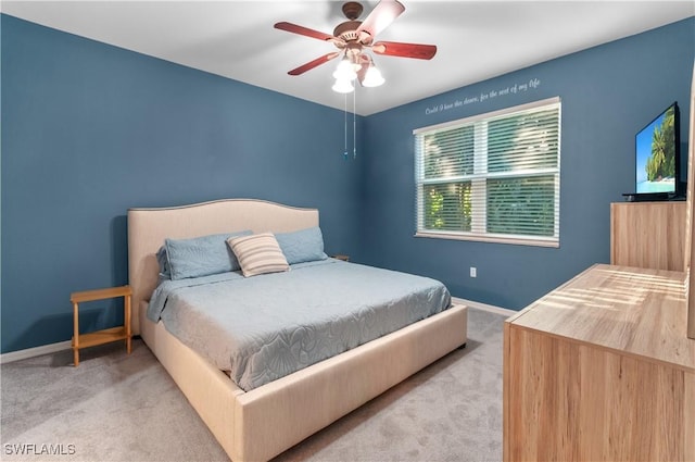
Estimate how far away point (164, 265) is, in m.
2.854
